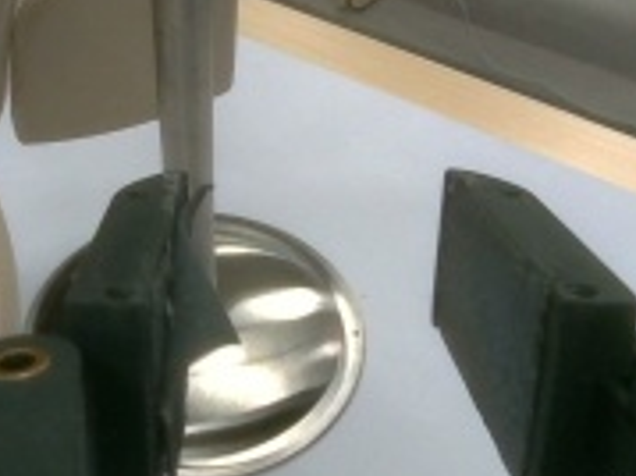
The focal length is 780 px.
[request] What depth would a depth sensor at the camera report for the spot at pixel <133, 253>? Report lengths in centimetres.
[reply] approx. 8.3cm
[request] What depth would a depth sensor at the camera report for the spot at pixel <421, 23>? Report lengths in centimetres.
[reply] approx. 193.8cm
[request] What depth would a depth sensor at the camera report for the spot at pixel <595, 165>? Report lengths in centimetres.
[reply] approx. 49.0cm
